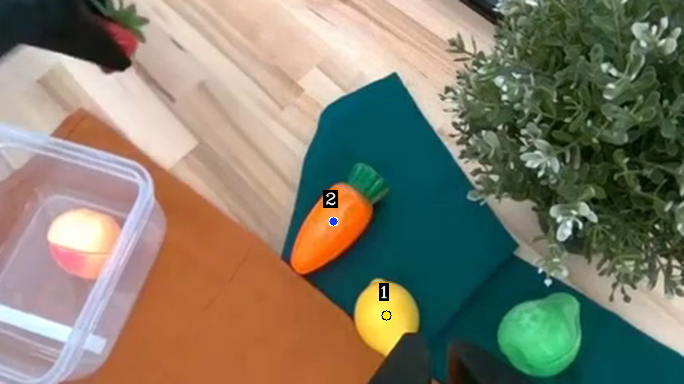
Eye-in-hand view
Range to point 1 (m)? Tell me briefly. I'd say 0.344m.
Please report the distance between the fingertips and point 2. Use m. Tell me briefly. It's 0.270m.
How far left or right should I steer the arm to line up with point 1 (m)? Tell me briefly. Just about 0.005m to the left.
